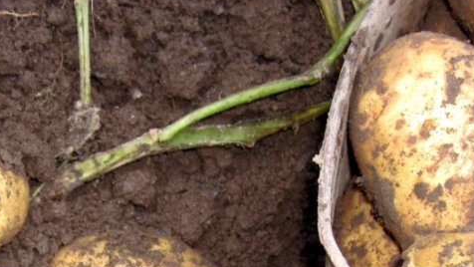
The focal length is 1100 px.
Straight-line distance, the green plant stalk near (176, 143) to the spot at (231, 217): 4.8 cm.
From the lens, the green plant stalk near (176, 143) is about 50.4 cm away.
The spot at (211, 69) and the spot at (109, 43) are 5.1 cm apart.
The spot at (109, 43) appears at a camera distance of 51.6 cm.
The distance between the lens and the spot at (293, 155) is 53.3 cm.
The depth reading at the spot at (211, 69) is 52.9 cm.
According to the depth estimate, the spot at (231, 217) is 52.6 cm from the camera.
